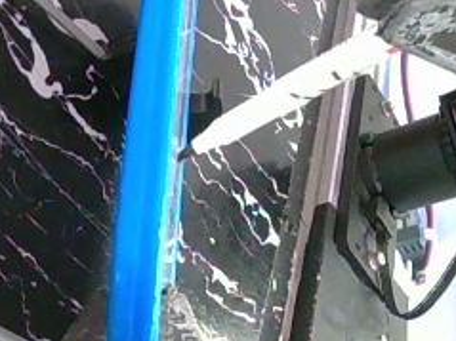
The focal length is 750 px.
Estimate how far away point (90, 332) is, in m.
0.125
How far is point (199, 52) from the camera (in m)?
0.426
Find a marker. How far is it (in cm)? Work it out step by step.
Location: (281, 101)
Edge pixels: (191, 144), (385, 41)
Apparent span = √((385 - 191)² + (144 - 41)²) = 220 px
Real span ≈ 6.4 cm
Depth = focal length · real span / apparent span = 750 · 6.4 / 220 = 21.8 cm
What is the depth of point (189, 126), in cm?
37.1
